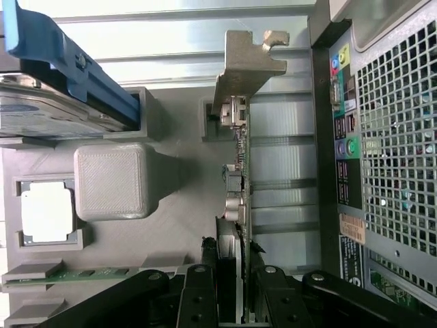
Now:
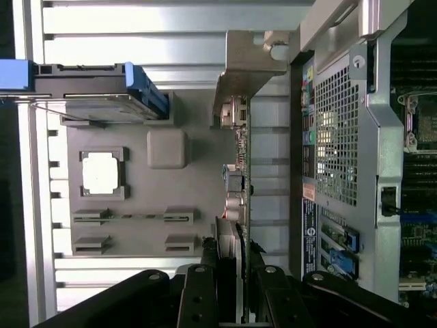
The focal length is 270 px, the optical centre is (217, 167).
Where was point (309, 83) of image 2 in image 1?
[343, 69]
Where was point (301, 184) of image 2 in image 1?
[336, 216]
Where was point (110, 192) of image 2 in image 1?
[63, 238]
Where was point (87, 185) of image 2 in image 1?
[28, 230]
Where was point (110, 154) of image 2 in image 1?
[61, 183]
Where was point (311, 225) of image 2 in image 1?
[353, 273]
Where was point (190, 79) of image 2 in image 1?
[173, 75]
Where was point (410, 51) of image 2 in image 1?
out of view
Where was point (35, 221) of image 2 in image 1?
out of view
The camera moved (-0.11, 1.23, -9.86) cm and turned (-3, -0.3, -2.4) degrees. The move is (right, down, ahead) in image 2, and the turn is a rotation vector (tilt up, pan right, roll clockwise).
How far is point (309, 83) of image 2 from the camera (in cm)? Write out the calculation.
Same point in image 1: (343, 69)
Lens distortion: small
Without the rotation = (343, 69) rotated by (3, 0.3, 2.4) degrees = (352, 58)
Shift in x = 352 − 309 = 43 px
Pixels from centre = 352 − 217 = 135 px
Depth = (focal length × move right − pixels from centre × move ahead) / shift = (270 × (-0.11) − 135 × (-9.86)) / 43 = (-29.7 − (-1331.1)) / 43 = 1301.4 / 43 = 30.3 cm
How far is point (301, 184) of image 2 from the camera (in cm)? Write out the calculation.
Same point in image 1: (336, 216)
Lens distortion: small
Without the rotation = (336, 216) rotated by (3, 0.3, 2.4) degrees = (335, 207)
Shift in x = 335 − 301 = 34 px
Pixels from centre = 335 − 217 = 118 px
Depth = (focal length × move right − pixels from centre × move ahead) / shift = (270 × (-0.11) − 118 × (-9.86)) / 34 = (-29.7 − (-1163.48)) / 34 = 1133.78 / 34 = 33.3 cm
